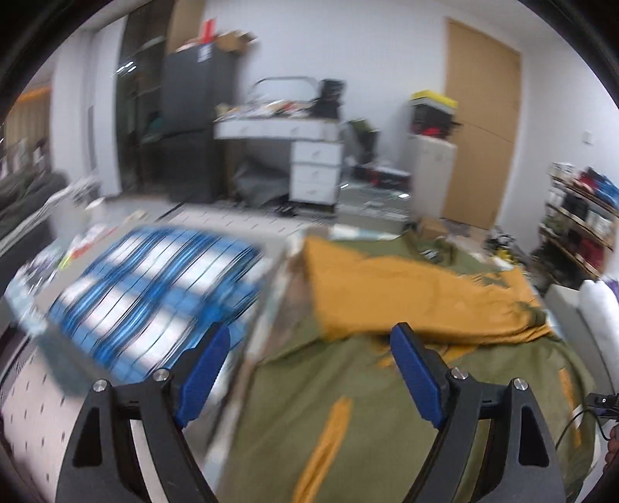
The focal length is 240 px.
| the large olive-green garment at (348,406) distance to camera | 18.2 cm |
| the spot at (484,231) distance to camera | 189.2 cm |
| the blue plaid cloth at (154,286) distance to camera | 20.1 cm |
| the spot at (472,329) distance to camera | 25.3 cm |
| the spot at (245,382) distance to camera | 19.3 cm |
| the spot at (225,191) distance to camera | 188.9 cm |
